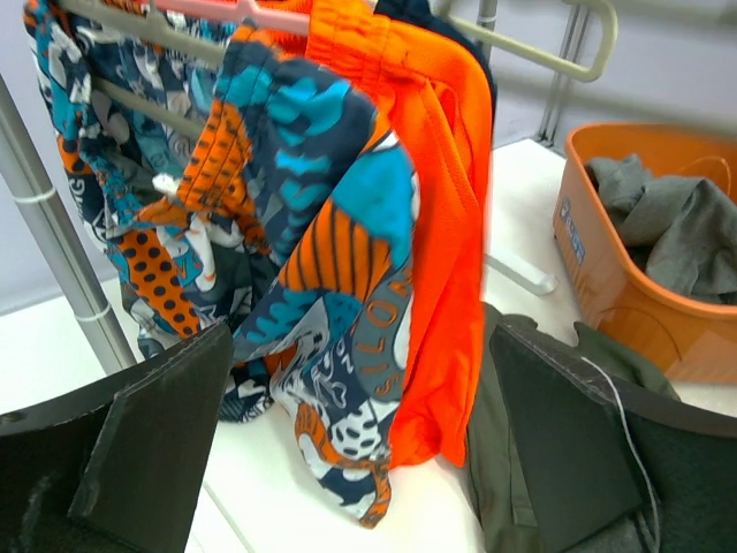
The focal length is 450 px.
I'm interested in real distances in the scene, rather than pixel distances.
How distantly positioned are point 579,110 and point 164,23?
3.019 feet

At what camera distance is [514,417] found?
13.1 centimetres

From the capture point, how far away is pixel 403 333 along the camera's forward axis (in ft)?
0.91

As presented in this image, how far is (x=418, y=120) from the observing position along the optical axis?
0.798 feet

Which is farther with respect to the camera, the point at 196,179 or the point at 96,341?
the point at 96,341

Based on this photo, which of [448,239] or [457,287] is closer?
[448,239]

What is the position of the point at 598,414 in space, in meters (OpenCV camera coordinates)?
(0.043, 0.025, 0.084)

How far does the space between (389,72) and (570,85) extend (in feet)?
2.87

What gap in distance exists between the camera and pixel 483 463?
0.47 m

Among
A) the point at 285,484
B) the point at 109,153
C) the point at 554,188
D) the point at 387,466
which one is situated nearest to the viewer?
the point at 109,153

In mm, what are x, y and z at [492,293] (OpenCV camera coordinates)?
(180, 18, 663)

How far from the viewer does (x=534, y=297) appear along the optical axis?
2.150 feet

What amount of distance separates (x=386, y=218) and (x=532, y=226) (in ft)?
2.01

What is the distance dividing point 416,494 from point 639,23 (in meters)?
0.86

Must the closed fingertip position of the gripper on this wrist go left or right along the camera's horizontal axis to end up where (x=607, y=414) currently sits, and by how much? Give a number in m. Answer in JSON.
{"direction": "right", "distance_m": 0.045}

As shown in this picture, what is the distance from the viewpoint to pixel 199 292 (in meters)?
0.38

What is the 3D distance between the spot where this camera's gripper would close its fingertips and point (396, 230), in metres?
0.09

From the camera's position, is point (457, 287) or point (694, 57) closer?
point (457, 287)

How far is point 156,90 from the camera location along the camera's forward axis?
11.66 inches

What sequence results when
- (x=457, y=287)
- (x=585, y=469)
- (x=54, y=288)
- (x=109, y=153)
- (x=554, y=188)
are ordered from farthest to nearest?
(x=554, y=188) > (x=54, y=288) > (x=109, y=153) > (x=457, y=287) > (x=585, y=469)

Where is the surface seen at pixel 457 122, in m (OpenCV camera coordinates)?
(0.047, -0.085, 0.241)

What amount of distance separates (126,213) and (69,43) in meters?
0.13

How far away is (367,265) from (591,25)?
886 millimetres

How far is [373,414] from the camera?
0.33 metres

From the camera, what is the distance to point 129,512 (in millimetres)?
86

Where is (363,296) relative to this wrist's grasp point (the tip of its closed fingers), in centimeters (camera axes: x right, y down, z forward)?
(-0.2, -1.0, 12.4)

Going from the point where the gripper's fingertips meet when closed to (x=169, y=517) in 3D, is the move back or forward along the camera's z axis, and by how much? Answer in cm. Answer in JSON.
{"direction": "back", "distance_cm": 4.6}
